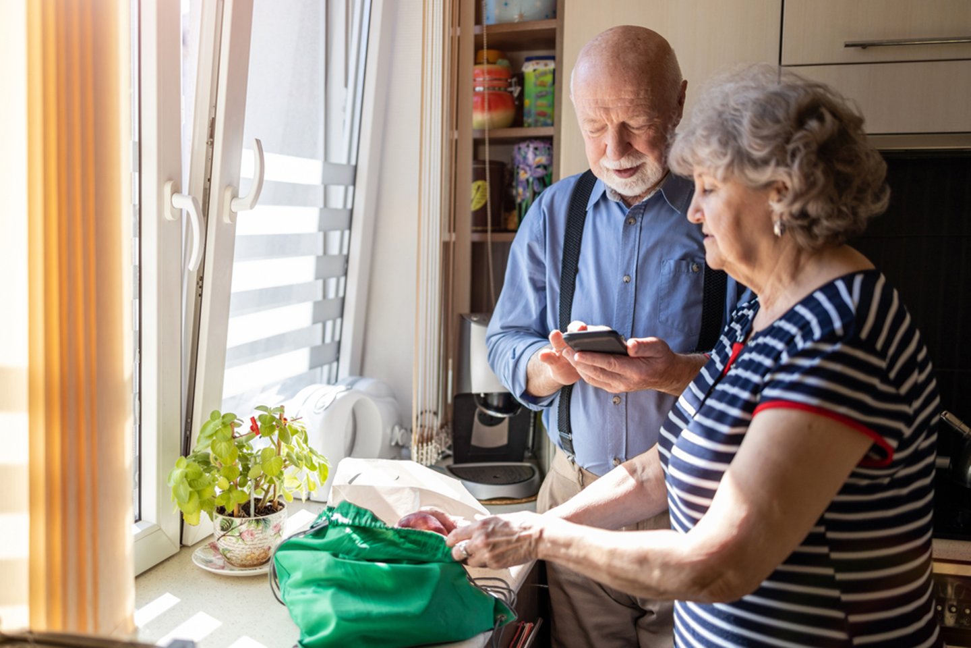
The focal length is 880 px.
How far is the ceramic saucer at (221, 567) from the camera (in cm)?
161.9
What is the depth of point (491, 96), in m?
2.330
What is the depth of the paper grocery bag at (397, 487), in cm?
161.7
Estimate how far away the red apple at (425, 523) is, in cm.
138.6
